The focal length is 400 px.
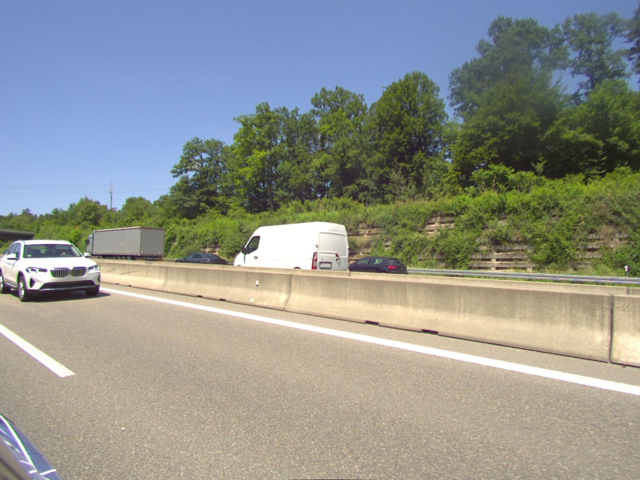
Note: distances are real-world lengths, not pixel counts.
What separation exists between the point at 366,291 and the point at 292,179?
5652 centimetres

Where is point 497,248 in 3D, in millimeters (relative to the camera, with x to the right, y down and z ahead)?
(12596, 582, 28046)

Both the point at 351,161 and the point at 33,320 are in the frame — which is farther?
the point at 351,161

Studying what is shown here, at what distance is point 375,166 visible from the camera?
5299 centimetres

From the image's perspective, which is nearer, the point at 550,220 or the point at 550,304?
the point at 550,304

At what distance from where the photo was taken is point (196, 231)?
56.7 m

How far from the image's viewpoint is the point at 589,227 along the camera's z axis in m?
24.2

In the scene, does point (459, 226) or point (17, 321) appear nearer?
point (17, 321)

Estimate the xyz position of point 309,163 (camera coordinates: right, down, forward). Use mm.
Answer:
(-1646, -11897, 63447)

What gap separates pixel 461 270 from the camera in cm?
2912

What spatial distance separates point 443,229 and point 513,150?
19797mm

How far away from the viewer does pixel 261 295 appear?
377 inches

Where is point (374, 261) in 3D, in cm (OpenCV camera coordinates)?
(181, 71, 1329)

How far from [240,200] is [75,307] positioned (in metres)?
68.7

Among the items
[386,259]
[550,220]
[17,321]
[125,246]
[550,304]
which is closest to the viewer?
[550,304]

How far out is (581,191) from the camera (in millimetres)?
25714

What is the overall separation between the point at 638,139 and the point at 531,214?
69.9 feet

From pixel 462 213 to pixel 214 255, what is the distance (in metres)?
33.8

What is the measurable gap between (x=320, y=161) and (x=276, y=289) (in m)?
50.8

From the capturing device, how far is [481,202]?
29.7 meters

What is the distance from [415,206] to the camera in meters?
33.8

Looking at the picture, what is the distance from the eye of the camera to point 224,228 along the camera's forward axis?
52.6 meters

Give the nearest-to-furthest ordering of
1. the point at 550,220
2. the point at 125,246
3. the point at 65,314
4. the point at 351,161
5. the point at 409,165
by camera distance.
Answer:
the point at 65,314 → the point at 550,220 → the point at 125,246 → the point at 409,165 → the point at 351,161
